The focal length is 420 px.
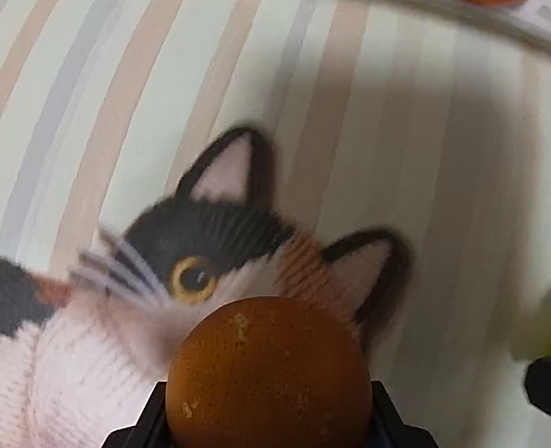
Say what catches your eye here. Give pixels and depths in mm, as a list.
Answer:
- dark brown round fruit [269,398]: 80 mm

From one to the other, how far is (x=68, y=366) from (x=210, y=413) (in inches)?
3.55

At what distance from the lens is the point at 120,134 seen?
0.511 ft

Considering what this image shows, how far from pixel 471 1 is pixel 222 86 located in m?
0.118

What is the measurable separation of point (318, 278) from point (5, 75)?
168 millimetres

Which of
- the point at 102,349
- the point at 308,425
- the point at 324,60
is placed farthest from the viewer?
the point at 324,60

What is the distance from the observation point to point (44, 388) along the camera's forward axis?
13.8cm

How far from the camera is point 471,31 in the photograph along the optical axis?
0.174 metres

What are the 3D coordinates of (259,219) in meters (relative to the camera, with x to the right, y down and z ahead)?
(-0.006, -0.002, 0.154)

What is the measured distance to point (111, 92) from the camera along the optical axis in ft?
0.520

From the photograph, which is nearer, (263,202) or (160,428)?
(160,428)

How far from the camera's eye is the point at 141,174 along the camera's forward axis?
15.4cm

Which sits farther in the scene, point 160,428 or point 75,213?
point 75,213

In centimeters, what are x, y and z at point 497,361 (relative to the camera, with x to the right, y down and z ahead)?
(9.3, 5.4, 15.1)

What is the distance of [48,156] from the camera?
0.153m

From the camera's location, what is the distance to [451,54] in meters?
0.170

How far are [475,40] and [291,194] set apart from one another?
0.121m

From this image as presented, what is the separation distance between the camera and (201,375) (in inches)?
3.32
